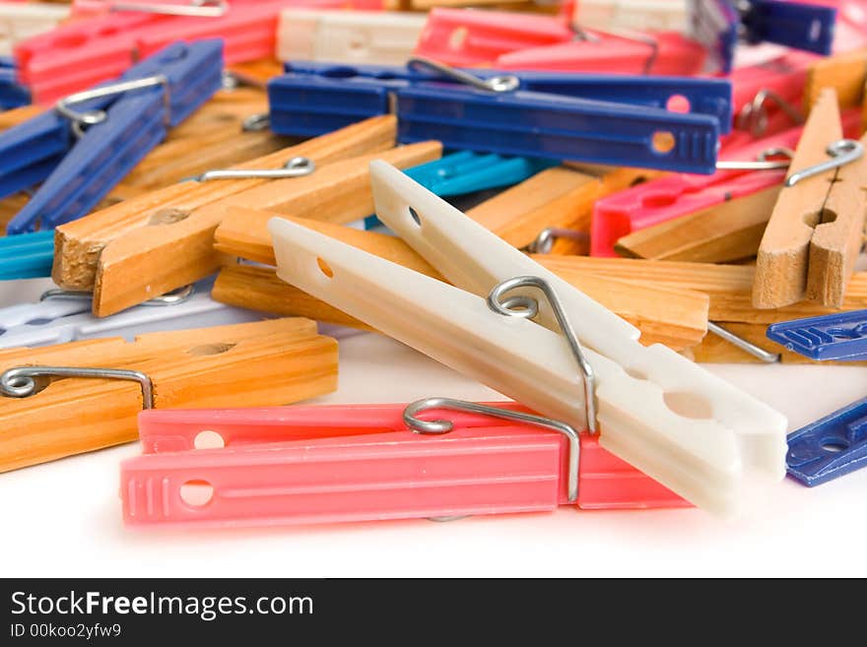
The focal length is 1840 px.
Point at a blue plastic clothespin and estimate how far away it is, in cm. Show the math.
Location: (516, 111)
Endpoints: (268, 92), (725, 127)
Span in the image = sqrt((725 - 268)**2 + (127 - 92)**2) = 458 px
Actual span ~ 7.2 cm
Depth = focal length * actual span / span in the image = 1840 * 7.2 / 458 = 28.9 cm
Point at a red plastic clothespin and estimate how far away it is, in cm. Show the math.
Location: (365, 466)
Endpoints: (124, 466), (684, 501)
Span in the image = sqrt((684 - 124)**2 + (501 - 466)**2) = 561 px
Actual span ~ 6.6 cm
Depth = focal length * actual span / span in the image = 1840 * 6.6 / 561 = 21.6 cm
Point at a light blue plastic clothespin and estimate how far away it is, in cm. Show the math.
Location: (469, 174)
Endpoints: (365, 220), (556, 162)
Span in the image = sqrt((556 - 365)**2 + (220 - 162)**2) = 200 px
Actual span ~ 3.1 cm
Depth = focal length * actual span / span in the image = 1840 * 3.1 / 200 = 28.5 cm
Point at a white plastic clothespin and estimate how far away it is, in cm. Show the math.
Location: (533, 354)
Endpoints: (273, 220), (781, 476)
Span in the image = sqrt((781 - 273)**2 + (476 - 220)**2) = 569 px
Actual span ~ 6.8 cm
Depth = focal length * actual span / span in the image = 1840 * 6.8 / 569 = 22.0 cm
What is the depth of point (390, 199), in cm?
25.1
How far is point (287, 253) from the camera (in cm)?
24.3
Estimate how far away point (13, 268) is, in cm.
25.6
